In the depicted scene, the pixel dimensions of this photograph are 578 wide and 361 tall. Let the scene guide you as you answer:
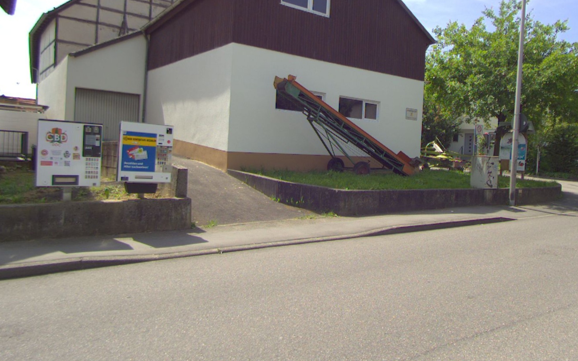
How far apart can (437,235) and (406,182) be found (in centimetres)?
342

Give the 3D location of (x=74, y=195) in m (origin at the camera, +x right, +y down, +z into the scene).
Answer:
(-3.85, 0.26, 7.87)

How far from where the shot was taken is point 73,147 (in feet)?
23.4

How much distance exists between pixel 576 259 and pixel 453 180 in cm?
679

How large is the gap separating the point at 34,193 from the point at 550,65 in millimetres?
15251

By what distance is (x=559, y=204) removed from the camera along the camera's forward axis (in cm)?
1440

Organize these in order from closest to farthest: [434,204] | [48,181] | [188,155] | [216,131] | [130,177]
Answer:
[48,181] → [130,177] → [434,204] → [216,131] → [188,155]

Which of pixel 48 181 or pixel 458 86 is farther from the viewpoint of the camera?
pixel 458 86

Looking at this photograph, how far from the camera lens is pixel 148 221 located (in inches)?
310

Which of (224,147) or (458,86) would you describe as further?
(458,86)

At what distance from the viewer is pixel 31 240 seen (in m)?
6.77

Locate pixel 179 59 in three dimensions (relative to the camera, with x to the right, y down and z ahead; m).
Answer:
(-3.97, -4.21, 15.45)

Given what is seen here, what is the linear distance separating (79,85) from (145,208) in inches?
464

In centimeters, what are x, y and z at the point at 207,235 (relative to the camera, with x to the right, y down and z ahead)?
(-145, 92, 768)

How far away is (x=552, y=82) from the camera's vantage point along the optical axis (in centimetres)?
1587

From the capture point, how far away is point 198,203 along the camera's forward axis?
967cm

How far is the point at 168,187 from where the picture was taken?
847 cm

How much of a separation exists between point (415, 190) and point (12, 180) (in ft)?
32.7

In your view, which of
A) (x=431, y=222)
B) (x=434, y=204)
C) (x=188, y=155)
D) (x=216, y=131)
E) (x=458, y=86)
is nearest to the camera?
(x=431, y=222)

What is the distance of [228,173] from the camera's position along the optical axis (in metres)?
12.6

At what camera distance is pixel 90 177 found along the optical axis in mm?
7343

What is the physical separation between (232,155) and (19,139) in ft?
31.4

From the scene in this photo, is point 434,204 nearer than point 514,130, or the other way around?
point 434,204
